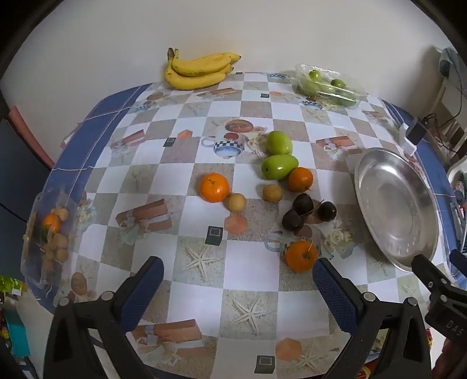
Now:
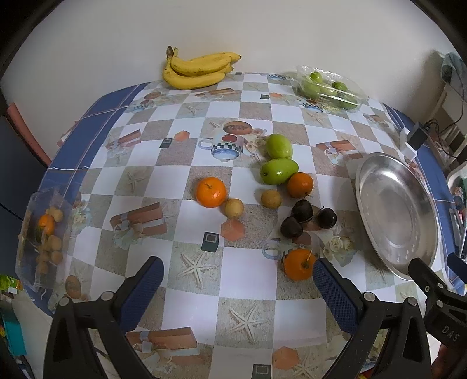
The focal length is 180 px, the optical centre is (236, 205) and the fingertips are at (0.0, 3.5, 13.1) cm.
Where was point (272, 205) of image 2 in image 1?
[273, 199]
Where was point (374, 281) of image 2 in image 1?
[375, 274]
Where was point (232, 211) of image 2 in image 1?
[235, 205]
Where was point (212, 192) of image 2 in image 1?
[215, 188]
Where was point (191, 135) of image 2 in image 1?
[193, 133]
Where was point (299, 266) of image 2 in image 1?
[300, 257]
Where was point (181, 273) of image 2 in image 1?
[185, 266]
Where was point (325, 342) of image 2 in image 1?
[327, 334]
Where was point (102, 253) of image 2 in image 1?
[108, 249]
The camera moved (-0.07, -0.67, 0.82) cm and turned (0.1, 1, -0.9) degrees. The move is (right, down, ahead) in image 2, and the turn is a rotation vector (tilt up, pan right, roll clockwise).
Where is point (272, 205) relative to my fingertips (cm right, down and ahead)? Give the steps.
Same point in image 1: (273, 199)
Lens distortion: small
Without the rotation = (273, 199) rotated by (-0.1, -1, 0.9) degrees = (270, 200)
Disparity in y = 200 − 205 = -5 px, too small to triangulate
Estimated depth ≈ 22.6 cm
Right of the camera = (x − centre x) × depth / focal length = (272 − 236) × 22.6 / 180 = 4.5 cm
Down from the camera = (y − centre y) × depth / focal length = (205 − 205) × 22.6 / 180 = 0.0 cm
From the fingertips = (right, down, depth) − fingertips = (4.5, 0.0, 22.6) − (0.0, 3.5, 13.1) = (4.5, -3.5, 9.5) cm
Between the fingers? no
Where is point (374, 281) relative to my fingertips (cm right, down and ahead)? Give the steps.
Same point in image 1: (375, 274)
Lens distortion: too large to triangulate
Estimated depth ≈ 18.5 cm
Right of the camera ≈ 19.9 cm
Down from the camera ≈ 11.1 cm
From the fingertips = (right, down, depth) − fingertips = (19.9, 11.1, 18.5) − (0.0, 3.5, 13.1) = (19.9, 7.6, 5.4) cm
Between the fingers? no
